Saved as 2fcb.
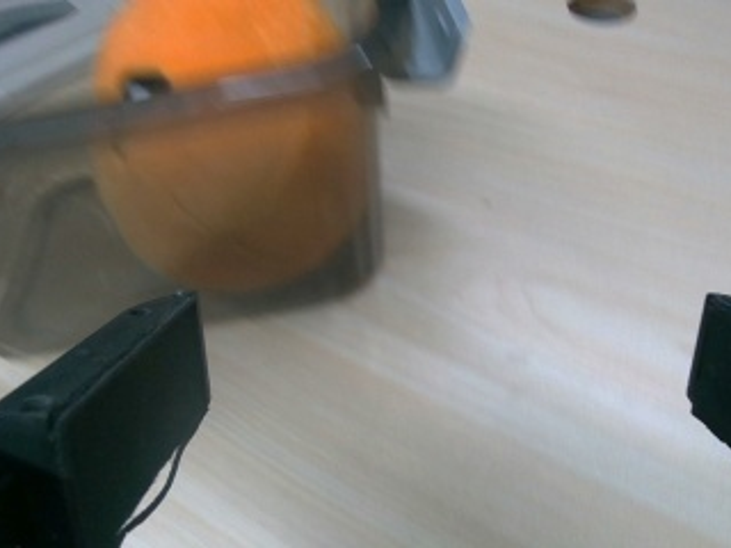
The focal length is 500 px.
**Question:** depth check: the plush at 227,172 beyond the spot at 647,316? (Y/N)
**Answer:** N

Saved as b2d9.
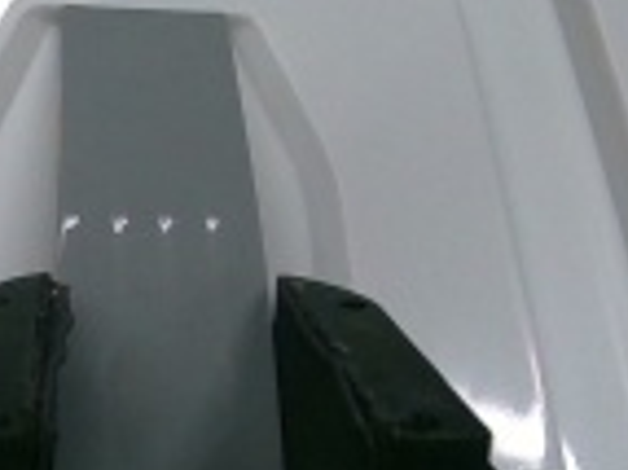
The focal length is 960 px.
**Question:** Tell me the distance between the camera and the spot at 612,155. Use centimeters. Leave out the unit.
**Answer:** 20

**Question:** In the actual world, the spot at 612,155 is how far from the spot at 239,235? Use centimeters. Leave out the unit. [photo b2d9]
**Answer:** 10

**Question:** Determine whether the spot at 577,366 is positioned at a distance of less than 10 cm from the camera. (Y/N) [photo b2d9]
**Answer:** N

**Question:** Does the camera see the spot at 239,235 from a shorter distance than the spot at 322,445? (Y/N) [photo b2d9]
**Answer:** N

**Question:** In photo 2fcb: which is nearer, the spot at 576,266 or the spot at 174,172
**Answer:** spot at 174,172

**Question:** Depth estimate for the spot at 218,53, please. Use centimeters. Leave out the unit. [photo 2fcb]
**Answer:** 18

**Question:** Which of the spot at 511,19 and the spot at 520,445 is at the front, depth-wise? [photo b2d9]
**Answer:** spot at 520,445

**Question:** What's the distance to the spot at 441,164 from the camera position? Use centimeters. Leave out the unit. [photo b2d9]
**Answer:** 20

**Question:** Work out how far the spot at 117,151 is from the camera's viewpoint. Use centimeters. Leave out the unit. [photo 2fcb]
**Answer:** 16

